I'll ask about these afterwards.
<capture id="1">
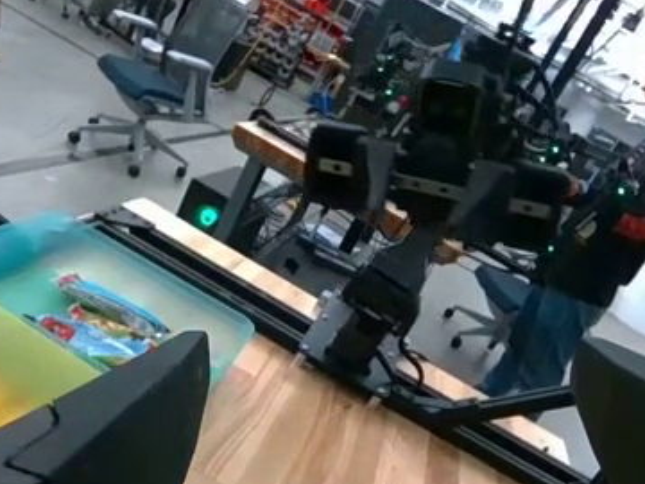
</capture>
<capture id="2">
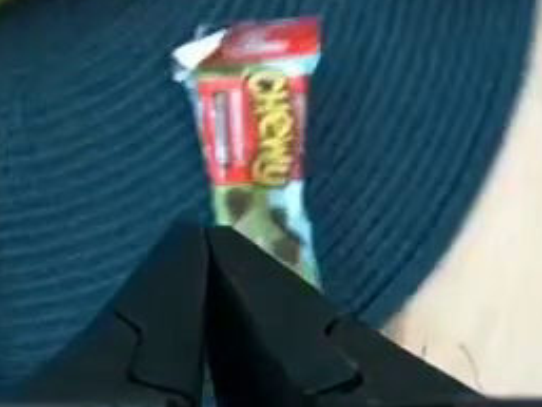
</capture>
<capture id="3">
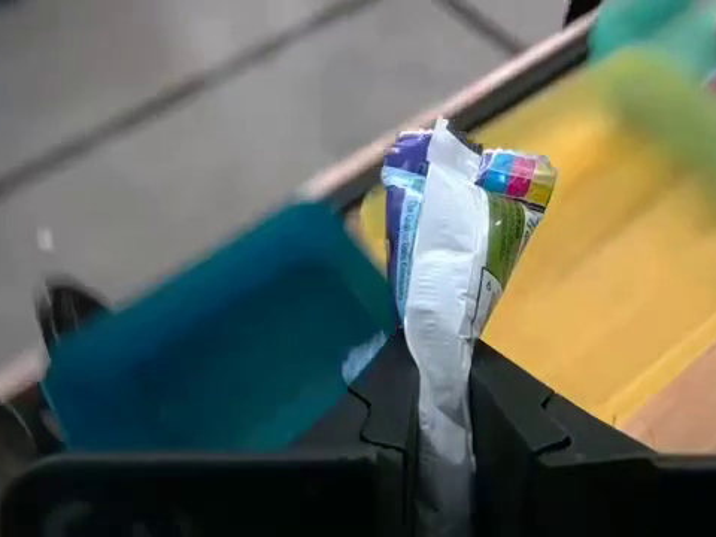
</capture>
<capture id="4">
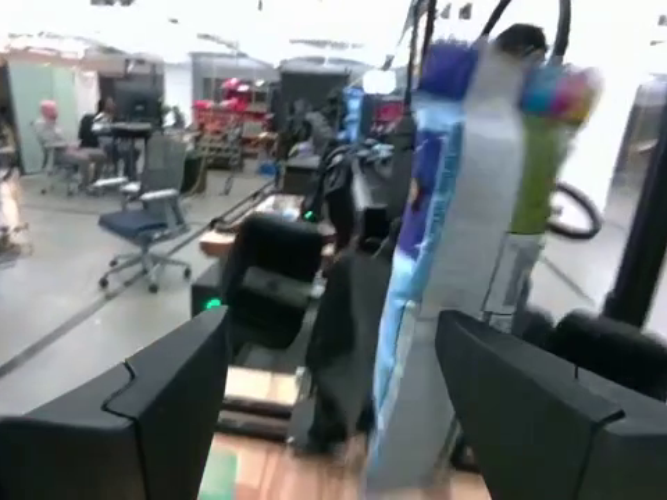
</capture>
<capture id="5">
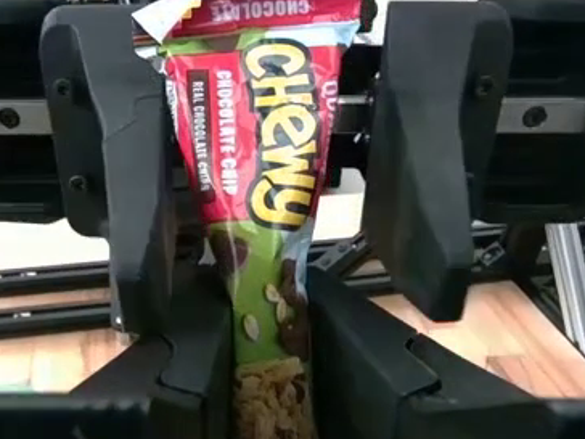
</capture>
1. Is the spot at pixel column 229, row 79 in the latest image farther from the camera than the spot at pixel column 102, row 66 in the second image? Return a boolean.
false
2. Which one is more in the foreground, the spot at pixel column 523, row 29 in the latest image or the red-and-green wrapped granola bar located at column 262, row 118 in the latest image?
the red-and-green wrapped granola bar located at column 262, row 118 in the latest image
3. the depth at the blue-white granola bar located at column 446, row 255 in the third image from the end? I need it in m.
0.09 metres
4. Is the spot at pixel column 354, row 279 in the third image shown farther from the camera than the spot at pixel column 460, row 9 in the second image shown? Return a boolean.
true
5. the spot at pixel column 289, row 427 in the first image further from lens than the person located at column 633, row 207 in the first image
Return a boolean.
false
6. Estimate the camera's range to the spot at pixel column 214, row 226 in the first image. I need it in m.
2.27 metres
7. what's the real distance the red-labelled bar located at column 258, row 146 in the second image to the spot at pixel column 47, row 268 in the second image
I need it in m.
0.07 metres
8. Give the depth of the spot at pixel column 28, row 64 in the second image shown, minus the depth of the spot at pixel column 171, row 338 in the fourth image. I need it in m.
0.11 metres
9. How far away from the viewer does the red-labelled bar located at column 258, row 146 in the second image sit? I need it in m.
0.20 metres
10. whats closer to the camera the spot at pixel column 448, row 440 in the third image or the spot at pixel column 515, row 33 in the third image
the spot at pixel column 448, row 440 in the third image
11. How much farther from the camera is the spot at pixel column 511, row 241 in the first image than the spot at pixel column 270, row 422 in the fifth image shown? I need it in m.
0.34 metres
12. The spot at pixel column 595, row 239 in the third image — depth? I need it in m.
0.36 metres
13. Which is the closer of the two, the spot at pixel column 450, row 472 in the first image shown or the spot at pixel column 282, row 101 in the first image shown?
the spot at pixel column 450, row 472 in the first image shown
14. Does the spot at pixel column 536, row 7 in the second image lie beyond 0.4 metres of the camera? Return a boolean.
false
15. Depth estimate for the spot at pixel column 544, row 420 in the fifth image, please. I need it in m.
0.04 metres
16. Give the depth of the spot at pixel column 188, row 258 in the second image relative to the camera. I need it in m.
0.09 metres
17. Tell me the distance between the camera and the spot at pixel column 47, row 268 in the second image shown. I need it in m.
0.19 metres
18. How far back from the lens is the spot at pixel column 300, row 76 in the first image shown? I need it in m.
4.83 metres
